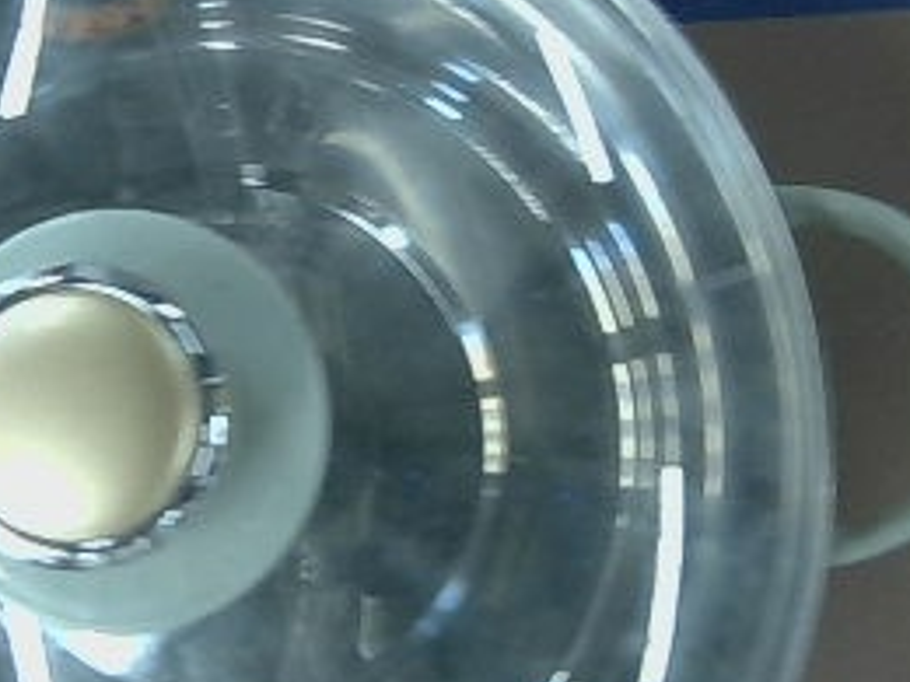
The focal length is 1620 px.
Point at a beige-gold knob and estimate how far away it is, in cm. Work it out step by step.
Pixel: (71, 407)
Edges: (73, 285), (73, 547)
Apparent span = 547 − 285 = 262 px
Physical span ≈ 3.8 cm
Distance from the camera = focal length × physical span ÷ apparent span = 1620 × 3.8 ÷ 262 = 23.5 cm
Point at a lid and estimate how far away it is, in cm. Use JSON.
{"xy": [173, 442], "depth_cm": 23.1}
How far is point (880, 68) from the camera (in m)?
0.429
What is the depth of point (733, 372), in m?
0.304
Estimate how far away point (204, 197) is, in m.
0.368
